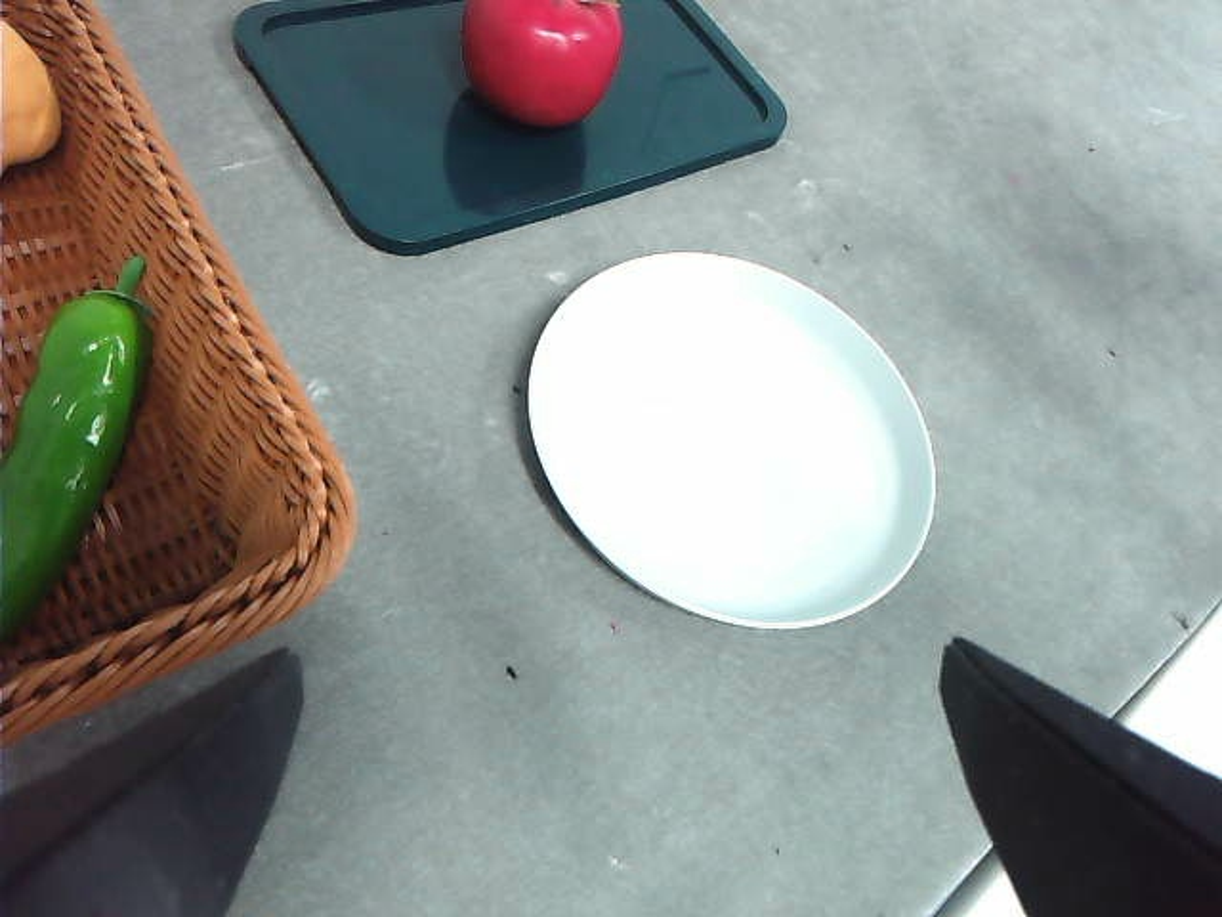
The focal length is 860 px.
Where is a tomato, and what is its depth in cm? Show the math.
Pixel: (541, 54)
Opposite edges: (464, 63), (619, 63)
Span in pixels = 619 - 464 = 155 px
Real span: about 7.5 cm
Depth = focal length * real span / span in pixels = 860 * 7.5 / 155 = 41.6 cm
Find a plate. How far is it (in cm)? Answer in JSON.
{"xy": [732, 438], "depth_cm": 38.9}
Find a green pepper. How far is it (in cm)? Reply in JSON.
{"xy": [65, 430], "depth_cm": 27.4}
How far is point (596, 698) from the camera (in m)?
0.32
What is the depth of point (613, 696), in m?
0.32
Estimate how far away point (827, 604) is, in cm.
35.0
